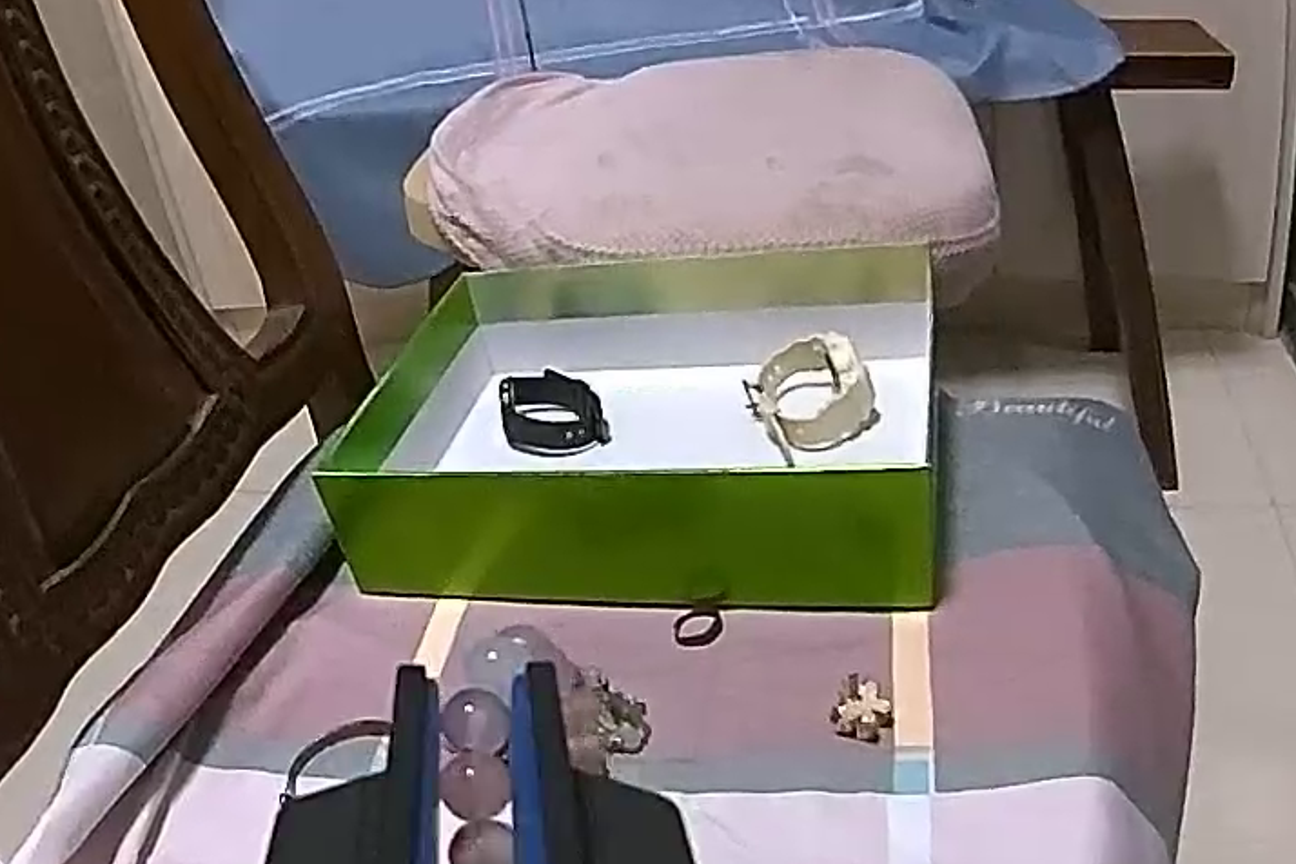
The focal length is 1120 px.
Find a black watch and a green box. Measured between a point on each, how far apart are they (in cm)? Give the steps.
Black watch: at (556, 412), depth ≈ 61.0 cm
Green box: at (627, 521), depth ≈ 45.5 cm
Difference across the image ≈ 4.9 cm
Depth difference = 61.0 - 45.5 = 15.5 cm
Total distance = √(difference across the image² + depth difference²) = √(4.9² + 15.5²) = 16.3 cm
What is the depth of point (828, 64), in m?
0.826
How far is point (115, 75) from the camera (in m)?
1.506
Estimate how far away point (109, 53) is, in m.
1.485
